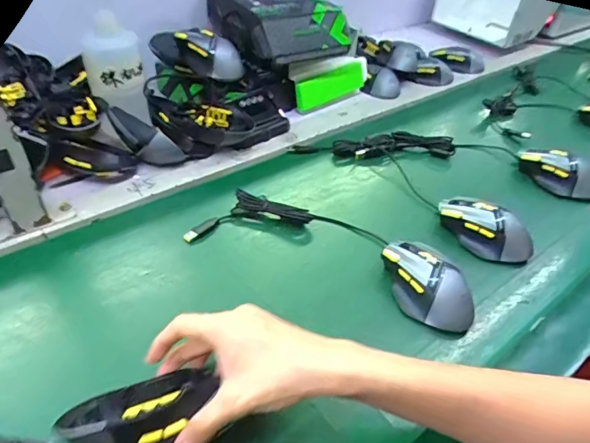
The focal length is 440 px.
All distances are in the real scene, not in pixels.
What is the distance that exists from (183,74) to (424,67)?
0.45 metres

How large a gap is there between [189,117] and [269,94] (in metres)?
0.13

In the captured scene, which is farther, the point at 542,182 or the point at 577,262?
the point at 542,182

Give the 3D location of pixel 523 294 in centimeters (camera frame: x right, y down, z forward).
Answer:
(25.7, 8.2, 49.8)

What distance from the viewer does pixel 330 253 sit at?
531 millimetres

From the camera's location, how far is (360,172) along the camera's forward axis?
0.64m

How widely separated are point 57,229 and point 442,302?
1.414 feet

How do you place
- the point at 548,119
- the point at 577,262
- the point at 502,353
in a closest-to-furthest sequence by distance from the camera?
1. the point at 502,353
2. the point at 577,262
3. the point at 548,119

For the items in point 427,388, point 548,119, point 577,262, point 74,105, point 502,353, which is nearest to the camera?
point 427,388

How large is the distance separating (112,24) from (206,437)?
0.52 metres

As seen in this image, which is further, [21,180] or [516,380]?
[21,180]

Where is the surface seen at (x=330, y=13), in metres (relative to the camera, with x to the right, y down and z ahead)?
(0.054, -0.319, 0.680)

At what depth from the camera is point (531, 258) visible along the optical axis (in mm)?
529

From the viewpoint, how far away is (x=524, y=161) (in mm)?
661

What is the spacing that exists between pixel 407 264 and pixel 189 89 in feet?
1.38

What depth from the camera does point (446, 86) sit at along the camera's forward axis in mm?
881

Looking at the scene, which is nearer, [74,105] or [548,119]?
[74,105]

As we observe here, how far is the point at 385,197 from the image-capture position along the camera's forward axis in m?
0.60

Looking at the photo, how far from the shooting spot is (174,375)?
37.3 cm

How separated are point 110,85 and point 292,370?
0.46 meters

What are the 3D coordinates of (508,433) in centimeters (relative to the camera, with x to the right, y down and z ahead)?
(14.9, 14.7, 30.8)

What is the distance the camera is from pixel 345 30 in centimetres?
71.9

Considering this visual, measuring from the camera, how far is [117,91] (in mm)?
588
